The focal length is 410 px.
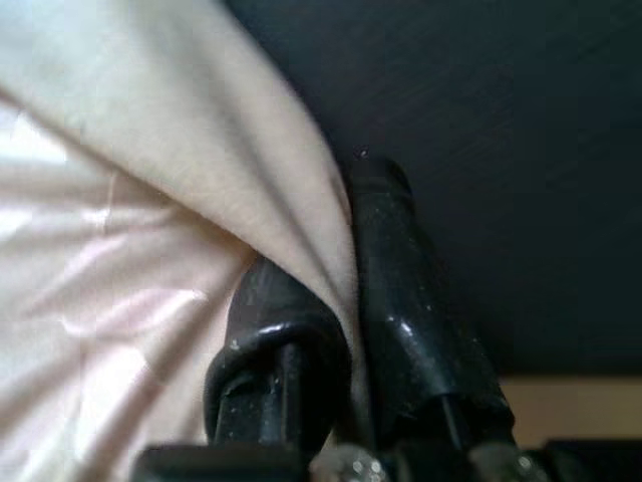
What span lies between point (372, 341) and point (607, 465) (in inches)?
1.34

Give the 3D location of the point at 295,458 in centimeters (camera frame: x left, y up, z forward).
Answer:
(0.3, -2.8, 4.9)

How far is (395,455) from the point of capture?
0.06 m

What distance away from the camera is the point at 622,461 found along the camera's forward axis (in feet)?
0.17

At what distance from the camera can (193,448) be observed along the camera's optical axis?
48 mm

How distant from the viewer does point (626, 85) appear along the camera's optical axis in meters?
0.11

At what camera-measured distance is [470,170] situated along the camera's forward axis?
14.8 centimetres

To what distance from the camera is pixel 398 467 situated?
0.185 ft

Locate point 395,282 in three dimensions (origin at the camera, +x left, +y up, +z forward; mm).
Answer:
(-10, -7, 56)

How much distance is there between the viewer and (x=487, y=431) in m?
0.07

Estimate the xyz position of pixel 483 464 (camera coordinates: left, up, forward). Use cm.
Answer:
(-2.2, -3.1, 5.4)

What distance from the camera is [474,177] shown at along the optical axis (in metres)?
0.15

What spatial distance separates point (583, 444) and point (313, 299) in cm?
4.1

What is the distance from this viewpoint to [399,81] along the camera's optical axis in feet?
0.51
